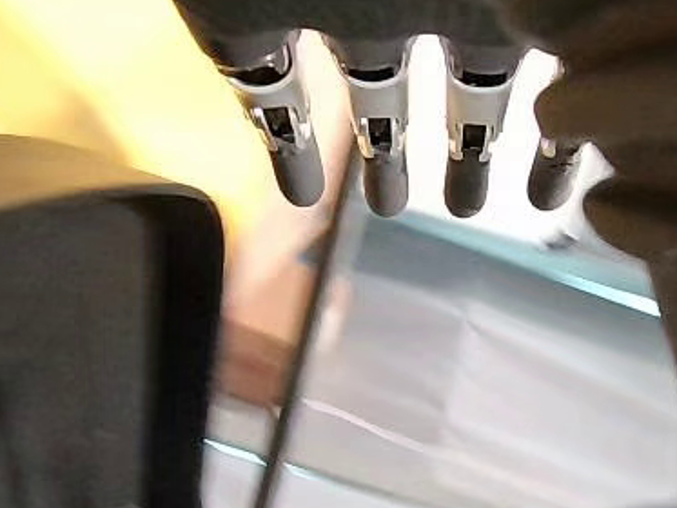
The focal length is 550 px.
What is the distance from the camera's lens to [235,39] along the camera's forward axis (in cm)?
10.4

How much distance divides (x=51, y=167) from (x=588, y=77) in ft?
0.494

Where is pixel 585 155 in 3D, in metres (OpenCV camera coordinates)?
(0.077, -0.031, 0.163)

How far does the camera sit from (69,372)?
0.233 metres

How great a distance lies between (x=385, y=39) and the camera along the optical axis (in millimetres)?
94

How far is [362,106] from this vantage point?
15.2cm

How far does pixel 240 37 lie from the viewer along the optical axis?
10.3 cm

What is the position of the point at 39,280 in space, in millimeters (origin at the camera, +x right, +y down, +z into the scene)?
(-97, 10, 203)

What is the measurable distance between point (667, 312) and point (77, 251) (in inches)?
7.87

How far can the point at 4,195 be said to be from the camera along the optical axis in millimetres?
142

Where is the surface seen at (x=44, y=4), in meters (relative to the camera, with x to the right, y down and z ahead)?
(-0.083, -0.072, 0.184)

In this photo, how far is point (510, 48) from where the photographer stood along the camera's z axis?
4.30 inches

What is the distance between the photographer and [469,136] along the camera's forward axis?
0.538 ft

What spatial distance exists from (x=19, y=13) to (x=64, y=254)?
0.242 ft

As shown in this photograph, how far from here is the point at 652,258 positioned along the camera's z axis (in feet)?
0.162

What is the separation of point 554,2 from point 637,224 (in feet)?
0.077
